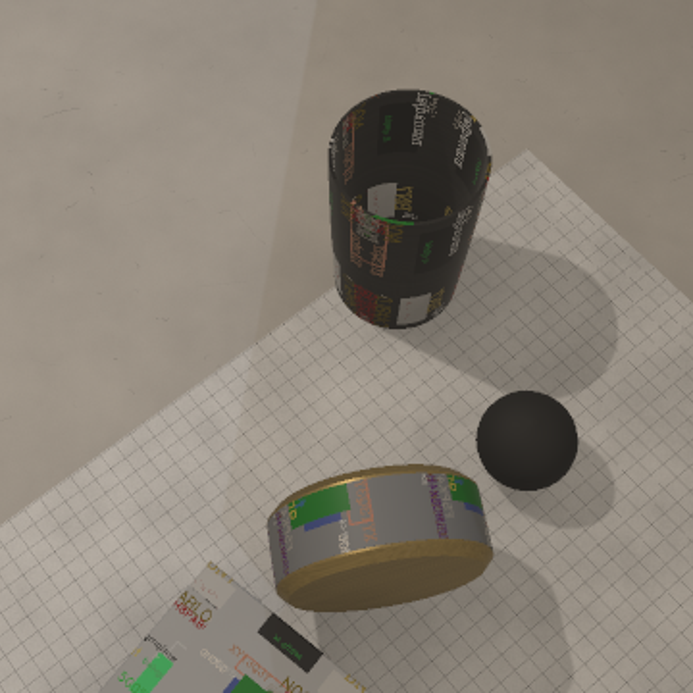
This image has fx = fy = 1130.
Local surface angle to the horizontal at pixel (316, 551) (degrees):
38
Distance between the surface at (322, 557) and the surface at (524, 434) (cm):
10.9
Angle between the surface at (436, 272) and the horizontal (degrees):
88
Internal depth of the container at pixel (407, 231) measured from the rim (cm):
9.2
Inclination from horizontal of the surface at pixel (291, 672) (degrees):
0
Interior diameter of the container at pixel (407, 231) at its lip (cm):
6.3
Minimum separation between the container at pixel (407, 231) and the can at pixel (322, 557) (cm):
9.0
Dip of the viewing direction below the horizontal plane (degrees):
65
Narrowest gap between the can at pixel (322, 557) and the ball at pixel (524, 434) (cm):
2.0
